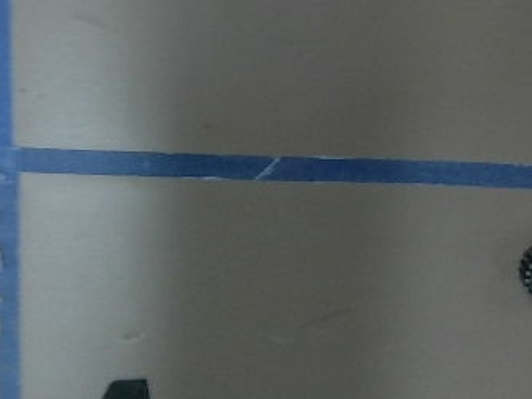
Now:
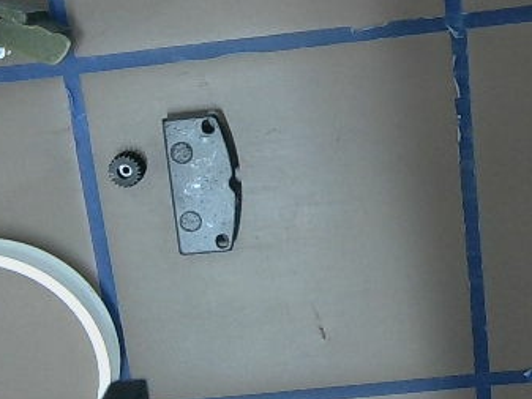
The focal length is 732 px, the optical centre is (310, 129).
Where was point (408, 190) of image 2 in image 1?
out of view
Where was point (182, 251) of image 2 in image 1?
out of view
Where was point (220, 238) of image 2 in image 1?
out of view
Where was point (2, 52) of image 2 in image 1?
out of view
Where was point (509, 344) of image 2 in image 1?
out of view
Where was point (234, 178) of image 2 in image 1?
out of view
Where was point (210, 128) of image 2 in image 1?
out of view
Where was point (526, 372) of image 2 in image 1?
out of view
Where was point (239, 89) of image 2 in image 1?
out of view
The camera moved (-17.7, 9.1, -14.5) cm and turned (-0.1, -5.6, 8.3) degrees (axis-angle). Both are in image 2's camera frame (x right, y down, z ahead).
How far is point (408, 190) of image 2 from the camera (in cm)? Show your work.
Match in image 1: out of view, so can't triangulate
Depth by eye ≈ 46.5 cm
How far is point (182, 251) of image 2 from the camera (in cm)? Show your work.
Match in image 1: out of view, so can't triangulate
Depth by eye ≈ 47.0 cm
